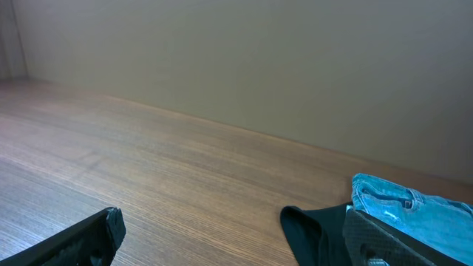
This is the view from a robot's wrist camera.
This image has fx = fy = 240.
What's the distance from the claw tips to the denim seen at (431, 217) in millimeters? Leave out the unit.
399
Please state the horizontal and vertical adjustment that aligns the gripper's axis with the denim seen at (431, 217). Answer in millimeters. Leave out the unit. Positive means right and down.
290, 190
